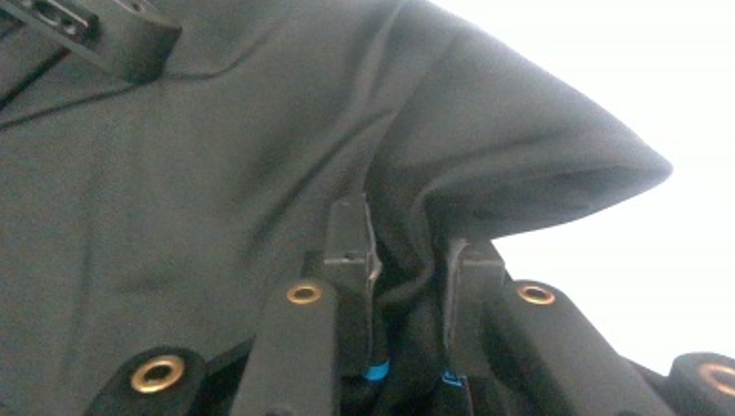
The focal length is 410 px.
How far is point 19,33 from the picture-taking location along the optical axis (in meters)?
0.13

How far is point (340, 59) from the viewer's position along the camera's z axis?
0.12 m

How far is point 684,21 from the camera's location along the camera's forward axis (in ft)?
0.50

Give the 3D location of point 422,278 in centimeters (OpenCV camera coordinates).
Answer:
(1.1, 1.5, 8.7)

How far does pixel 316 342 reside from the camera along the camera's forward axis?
0.190 ft

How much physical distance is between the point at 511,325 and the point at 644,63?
131mm

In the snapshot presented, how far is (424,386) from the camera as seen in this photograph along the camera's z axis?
8.3 cm

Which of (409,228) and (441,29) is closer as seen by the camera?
(409,228)

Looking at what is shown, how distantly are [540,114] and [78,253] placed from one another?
12.6 cm

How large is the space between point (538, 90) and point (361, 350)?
0.236 ft

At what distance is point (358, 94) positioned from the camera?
0.12m

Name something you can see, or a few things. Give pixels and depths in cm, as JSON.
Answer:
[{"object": "garment", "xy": [409, 257], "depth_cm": 9.3}]

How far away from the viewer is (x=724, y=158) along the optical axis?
0.432 feet

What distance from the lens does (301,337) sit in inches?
2.32

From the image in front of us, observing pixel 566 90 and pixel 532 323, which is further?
pixel 566 90

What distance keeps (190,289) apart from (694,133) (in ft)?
0.53

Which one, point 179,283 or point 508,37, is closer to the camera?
point 179,283

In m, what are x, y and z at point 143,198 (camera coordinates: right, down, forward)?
(-0.065, -0.003, 0.118)
